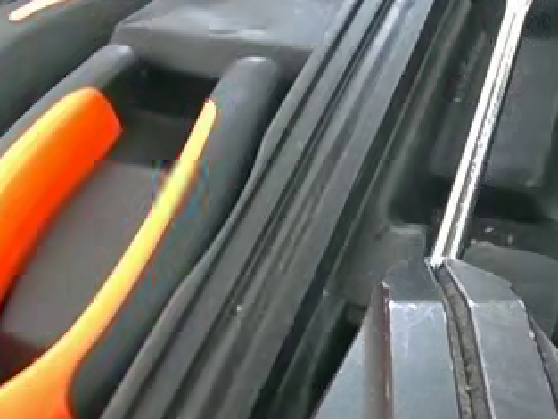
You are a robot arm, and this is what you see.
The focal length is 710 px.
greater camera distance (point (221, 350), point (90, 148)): Point (90, 148).
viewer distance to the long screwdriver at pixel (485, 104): 132 millimeters.
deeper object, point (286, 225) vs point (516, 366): Point (286, 225).
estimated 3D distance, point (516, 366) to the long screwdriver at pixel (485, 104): 77 millimeters.
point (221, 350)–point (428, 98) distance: 64 millimeters.
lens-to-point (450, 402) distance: 61 millimeters.
